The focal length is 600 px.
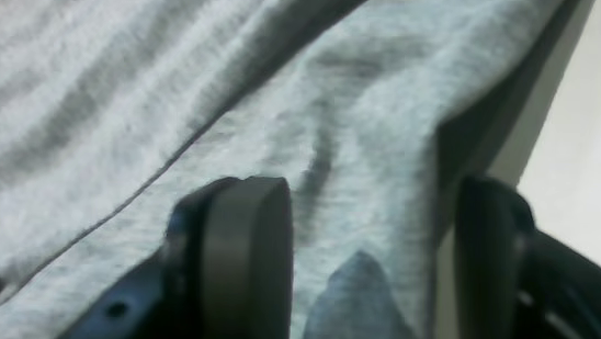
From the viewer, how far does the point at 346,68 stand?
151 millimetres

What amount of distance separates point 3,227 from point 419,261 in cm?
16.0

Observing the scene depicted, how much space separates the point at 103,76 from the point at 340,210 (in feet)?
0.392

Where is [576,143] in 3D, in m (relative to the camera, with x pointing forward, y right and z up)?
(0.115, 0.055, 0.006)

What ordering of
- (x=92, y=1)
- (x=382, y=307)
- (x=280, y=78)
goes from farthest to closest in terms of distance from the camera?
(x=92, y=1)
(x=280, y=78)
(x=382, y=307)

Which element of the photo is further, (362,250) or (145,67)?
(145,67)

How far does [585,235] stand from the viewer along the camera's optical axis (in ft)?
0.350

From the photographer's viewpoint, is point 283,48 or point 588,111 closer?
point 588,111

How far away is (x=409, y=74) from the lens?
0.136 meters

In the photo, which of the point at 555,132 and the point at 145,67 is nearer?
the point at 555,132

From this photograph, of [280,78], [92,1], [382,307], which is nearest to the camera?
[382,307]

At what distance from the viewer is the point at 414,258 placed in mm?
111

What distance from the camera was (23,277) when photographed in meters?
0.201

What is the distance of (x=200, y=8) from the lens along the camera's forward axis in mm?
203

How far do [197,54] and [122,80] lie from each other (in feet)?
0.107

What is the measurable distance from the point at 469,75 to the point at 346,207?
0.038 metres

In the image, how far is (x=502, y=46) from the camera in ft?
0.417

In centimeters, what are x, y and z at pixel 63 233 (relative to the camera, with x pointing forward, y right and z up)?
(19.9, -7.1, -2.1)

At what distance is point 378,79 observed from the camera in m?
0.142

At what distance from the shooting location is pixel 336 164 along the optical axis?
0.136 m

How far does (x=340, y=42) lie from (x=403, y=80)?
2.6 centimetres

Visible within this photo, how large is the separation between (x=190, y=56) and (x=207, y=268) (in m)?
0.123

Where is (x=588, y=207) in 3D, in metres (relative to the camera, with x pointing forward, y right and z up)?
(0.108, 0.055, -0.007)
